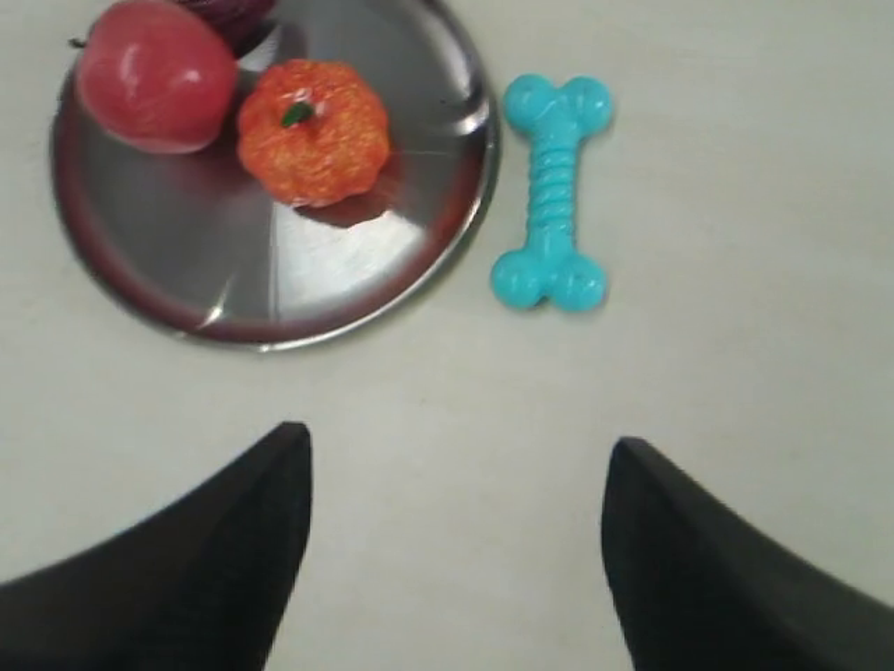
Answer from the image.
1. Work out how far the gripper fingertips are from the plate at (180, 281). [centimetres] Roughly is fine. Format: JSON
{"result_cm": 32}
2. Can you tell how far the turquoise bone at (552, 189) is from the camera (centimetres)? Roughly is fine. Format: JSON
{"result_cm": 37}
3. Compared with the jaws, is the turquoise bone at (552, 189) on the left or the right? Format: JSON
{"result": "right"}
